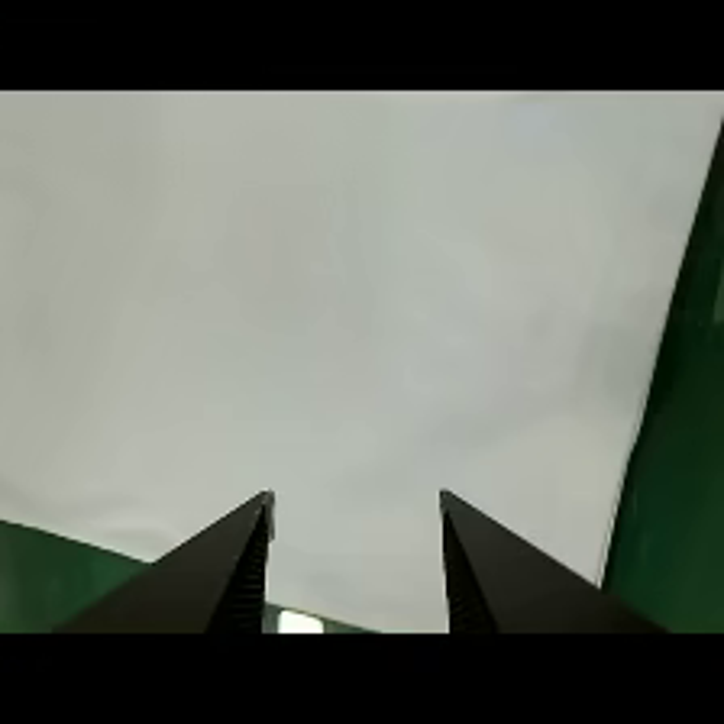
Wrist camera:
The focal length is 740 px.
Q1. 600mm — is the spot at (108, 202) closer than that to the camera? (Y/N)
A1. Y.

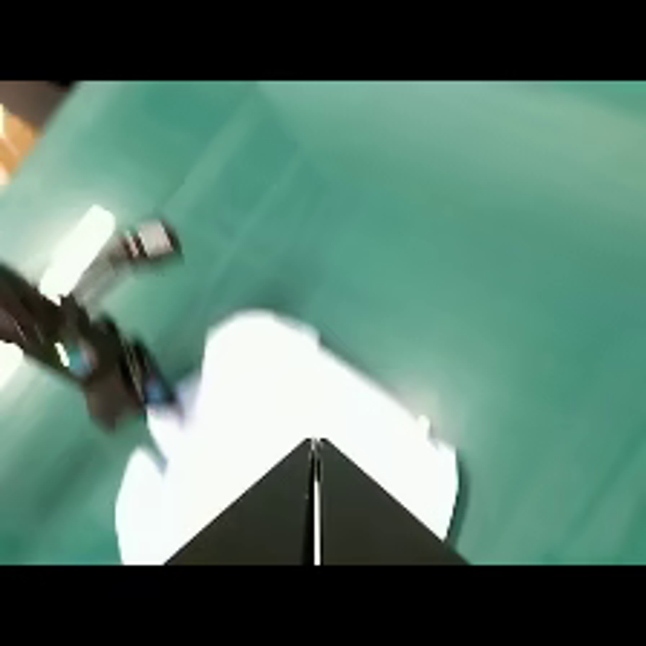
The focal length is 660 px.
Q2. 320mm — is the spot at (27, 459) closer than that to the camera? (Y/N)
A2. N.

